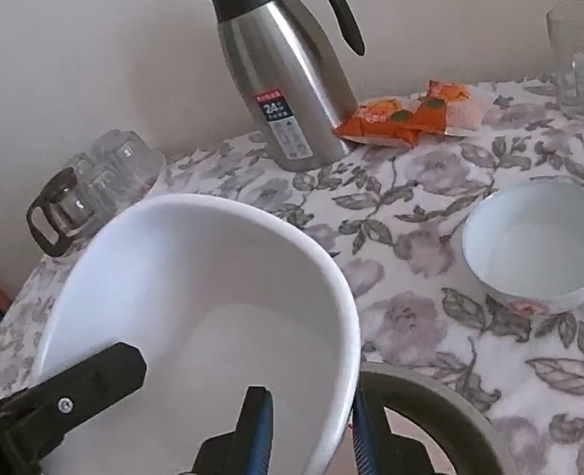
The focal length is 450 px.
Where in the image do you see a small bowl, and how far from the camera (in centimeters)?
[542,247], 30.2 centimeters

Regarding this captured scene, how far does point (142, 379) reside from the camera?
0.498ft

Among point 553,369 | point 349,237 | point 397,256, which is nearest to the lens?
point 553,369

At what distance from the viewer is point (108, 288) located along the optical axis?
0.157m

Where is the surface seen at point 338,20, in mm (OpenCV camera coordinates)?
(49, -240, 451)

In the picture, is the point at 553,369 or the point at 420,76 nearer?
the point at 553,369

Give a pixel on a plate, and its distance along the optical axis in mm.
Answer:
(444, 411), 240 mm

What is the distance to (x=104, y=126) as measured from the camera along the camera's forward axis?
0.830 m

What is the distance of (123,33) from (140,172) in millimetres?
251

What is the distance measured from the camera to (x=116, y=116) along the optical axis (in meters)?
0.805

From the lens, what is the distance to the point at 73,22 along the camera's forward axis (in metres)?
0.679

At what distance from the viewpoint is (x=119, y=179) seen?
69.8 cm

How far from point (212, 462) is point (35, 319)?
666 mm

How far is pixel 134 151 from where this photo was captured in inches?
28.45

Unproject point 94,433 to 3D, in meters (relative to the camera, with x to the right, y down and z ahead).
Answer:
(-0.071, 0.068, 0.136)

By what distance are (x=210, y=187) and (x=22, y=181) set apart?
69.5 cm

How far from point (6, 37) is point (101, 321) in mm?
897

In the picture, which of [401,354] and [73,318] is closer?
[73,318]

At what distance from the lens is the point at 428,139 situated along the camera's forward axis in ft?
1.637
